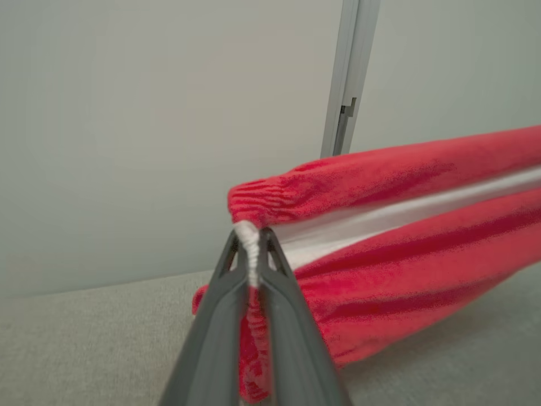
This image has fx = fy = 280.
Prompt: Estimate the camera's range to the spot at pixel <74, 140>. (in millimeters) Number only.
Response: 403

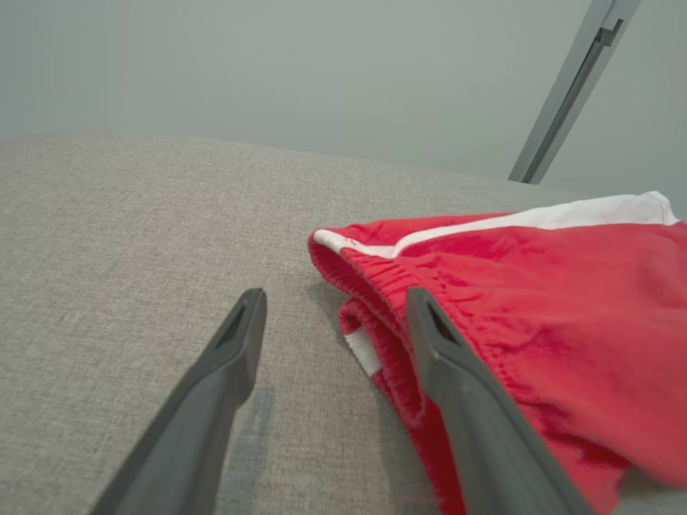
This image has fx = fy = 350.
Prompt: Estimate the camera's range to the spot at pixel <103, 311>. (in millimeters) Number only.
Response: 156

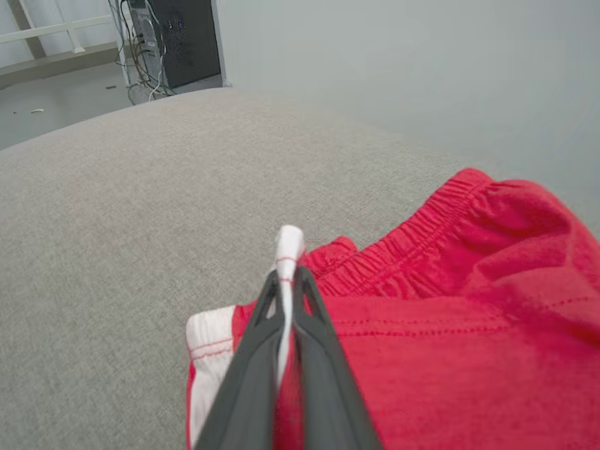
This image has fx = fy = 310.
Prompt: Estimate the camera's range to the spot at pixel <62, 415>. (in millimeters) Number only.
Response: 126

